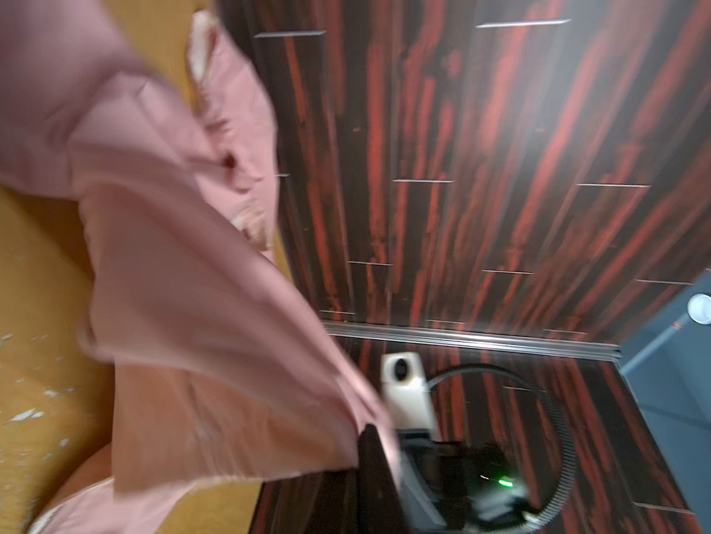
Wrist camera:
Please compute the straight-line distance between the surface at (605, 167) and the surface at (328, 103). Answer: roughly 48.9 centimeters
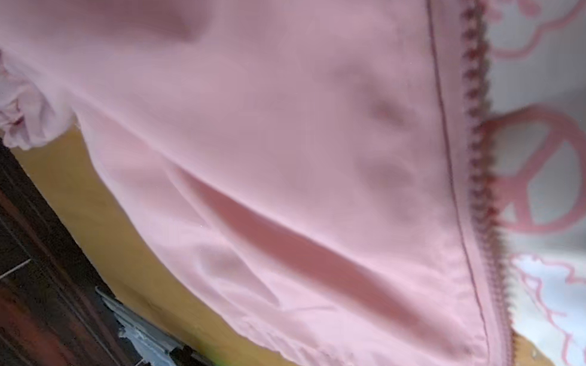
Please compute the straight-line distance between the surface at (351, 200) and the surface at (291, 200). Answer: roughly 2.0 centimeters
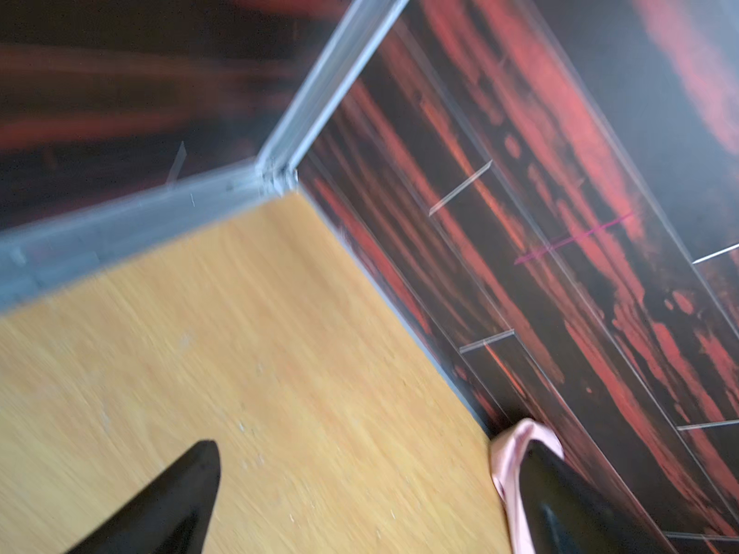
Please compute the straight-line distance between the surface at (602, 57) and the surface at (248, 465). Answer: roughly 53.3 centimeters
